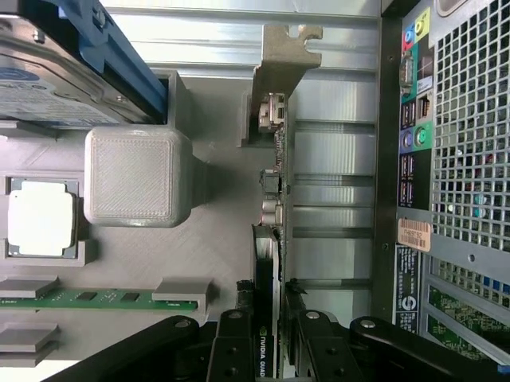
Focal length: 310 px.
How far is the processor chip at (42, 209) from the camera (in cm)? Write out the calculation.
Real size ≈ 5.0 cm
Opposite edges: (42, 182), (42, 255)
Size in the image = 255 - 182 = 73 px
Depth = focal length * real size / size in the image = 310 * 5.0 / 73 = 21.2 cm
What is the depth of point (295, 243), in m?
0.238
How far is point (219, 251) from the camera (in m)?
0.231
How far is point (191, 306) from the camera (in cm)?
20.6
